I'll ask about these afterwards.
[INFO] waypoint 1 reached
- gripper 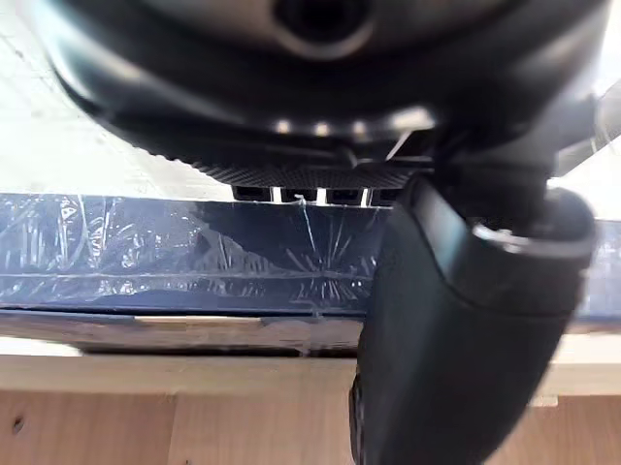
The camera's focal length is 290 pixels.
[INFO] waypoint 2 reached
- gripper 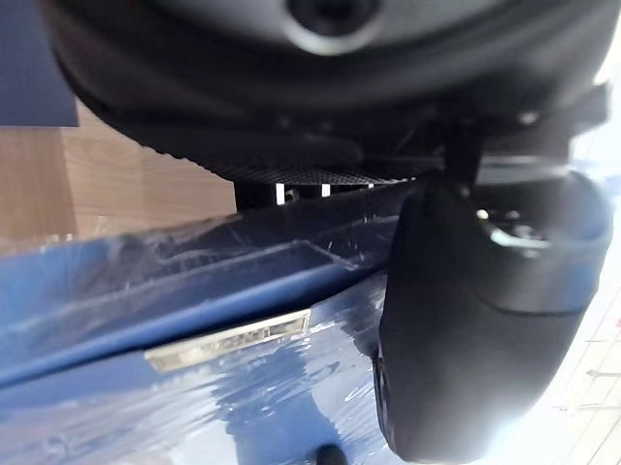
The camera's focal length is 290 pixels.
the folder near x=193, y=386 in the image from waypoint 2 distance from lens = 68 millimetres
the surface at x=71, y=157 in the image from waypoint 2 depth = 549 millimetres
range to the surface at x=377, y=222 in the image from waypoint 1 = 98 millimetres
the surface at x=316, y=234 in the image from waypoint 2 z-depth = 63 millimetres
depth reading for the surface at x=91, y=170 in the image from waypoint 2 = 561 millimetres
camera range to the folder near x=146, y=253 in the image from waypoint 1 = 96 millimetres
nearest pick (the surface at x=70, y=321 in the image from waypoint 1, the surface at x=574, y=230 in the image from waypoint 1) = the surface at x=574, y=230 in the image from waypoint 1
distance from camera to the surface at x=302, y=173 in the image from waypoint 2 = 59 millimetres
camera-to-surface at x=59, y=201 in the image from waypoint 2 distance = 543 millimetres
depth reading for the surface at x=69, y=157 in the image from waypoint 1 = 122 millimetres
